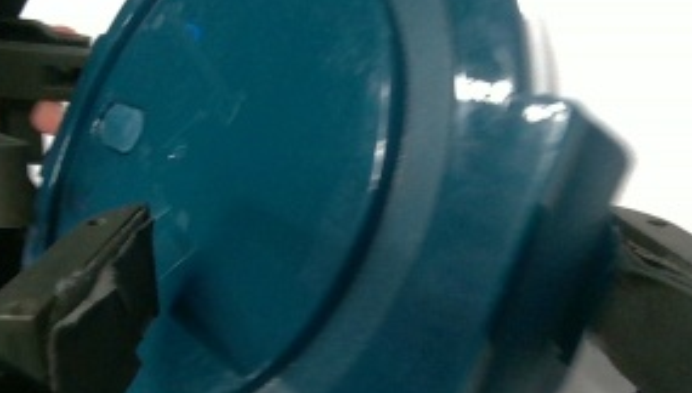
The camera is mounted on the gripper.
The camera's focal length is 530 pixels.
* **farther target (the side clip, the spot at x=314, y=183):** The spot at x=314, y=183
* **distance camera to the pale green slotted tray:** No pale green slotted tray visible
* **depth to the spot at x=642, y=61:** 5.3 inches
